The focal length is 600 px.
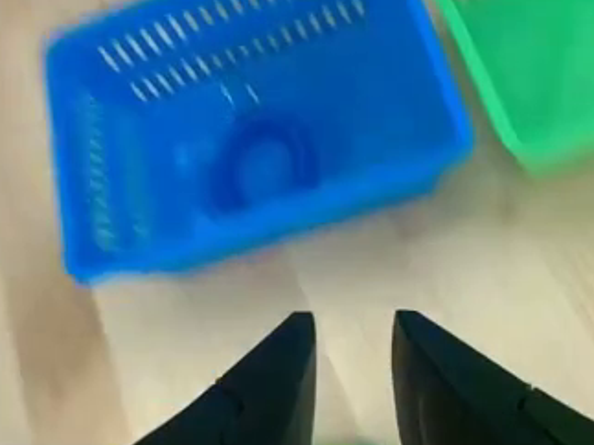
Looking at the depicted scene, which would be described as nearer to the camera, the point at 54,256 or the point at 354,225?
the point at 354,225

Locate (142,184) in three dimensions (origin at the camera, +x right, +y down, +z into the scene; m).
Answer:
(-0.073, -0.018, 0.281)

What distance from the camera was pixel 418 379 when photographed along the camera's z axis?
0.087 m

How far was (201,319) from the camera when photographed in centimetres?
26.2

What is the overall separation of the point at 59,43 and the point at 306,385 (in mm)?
227

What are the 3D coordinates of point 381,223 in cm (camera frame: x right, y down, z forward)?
(3.6, 0.1, 25.3)

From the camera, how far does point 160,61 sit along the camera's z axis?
0.275 m

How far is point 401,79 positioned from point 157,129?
11.9 cm

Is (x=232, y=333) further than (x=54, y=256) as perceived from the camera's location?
No

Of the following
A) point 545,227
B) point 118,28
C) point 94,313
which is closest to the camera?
point 545,227

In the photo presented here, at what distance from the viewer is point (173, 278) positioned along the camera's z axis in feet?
0.892

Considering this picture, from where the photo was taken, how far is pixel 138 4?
248 mm

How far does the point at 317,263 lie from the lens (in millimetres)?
255

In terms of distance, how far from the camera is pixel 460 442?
72mm

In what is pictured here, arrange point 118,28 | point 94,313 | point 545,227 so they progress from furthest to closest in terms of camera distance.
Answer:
1. point 94,313
2. point 118,28
3. point 545,227

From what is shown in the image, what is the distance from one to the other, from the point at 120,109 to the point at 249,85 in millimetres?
63

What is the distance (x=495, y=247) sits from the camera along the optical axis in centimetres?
23.7

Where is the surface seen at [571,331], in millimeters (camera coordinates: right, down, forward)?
(102, 41, 220)

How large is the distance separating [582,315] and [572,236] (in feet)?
0.101

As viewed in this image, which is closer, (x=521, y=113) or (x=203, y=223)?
(x=521, y=113)

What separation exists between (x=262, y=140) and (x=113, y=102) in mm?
73

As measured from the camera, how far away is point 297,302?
0.252m

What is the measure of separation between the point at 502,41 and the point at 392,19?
0.051 meters
